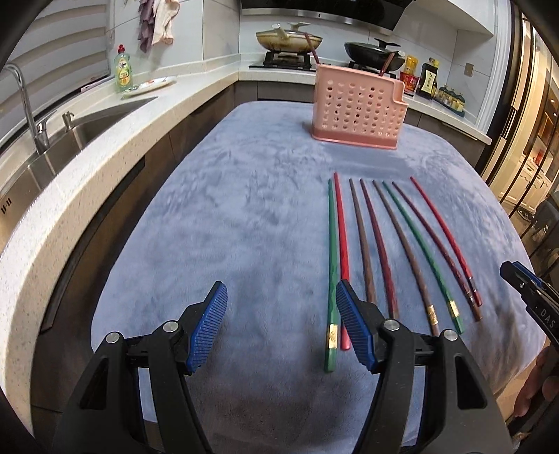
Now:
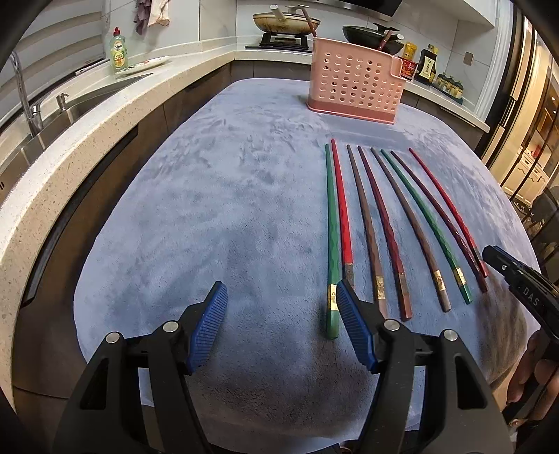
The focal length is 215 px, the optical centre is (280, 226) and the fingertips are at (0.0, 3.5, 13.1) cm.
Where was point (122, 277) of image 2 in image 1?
[139, 313]
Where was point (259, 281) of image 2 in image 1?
[265, 323]
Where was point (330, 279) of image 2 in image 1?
[330, 318]
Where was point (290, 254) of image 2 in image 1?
[293, 296]
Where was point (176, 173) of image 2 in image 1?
[184, 211]
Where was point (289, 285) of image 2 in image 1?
[292, 326]
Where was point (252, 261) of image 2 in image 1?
[259, 304]
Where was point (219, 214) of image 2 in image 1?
[227, 257]
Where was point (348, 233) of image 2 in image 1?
[347, 274]
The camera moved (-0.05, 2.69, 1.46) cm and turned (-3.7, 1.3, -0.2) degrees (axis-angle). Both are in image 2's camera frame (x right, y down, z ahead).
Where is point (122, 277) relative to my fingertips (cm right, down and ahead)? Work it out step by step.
Match in image 1: (139, 313)
Lens distortion: too large to triangulate
Estimated depth ≈ 14.0 cm
Right of the camera ≈ -13.1 cm
Down from the camera ≈ 4.2 cm
From the fingertips = (right, down, depth) − fingertips = (-13.1, 4.2, 14.0) − (0.0, 3.5, 13.1) = (-13.1, 0.7, 0.9) cm
Between the fingers? no
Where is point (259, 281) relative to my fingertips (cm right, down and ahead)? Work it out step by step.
Match in image 1: (265, 323)
Lens distortion: too large to triangulate
Estimated depth ≈ 15.1 cm
Right of the camera = (x − centre x) × depth ÷ focal length = (259 − 280) × 15.1 ÷ 215 = -1.5 cm
Down from the camera = (y − centre y) × depth ÷ focal length = (281 − 226) × 15.1 ÷ 215 = 3.9 cm
From the fingertips = (right, down, depth) − fingertips = (-1.5, 3.9, 15.1) − (0.0, 3.5, 13.1) = (-1.5, 0.4, 2.0) cm
Between the fingers? no
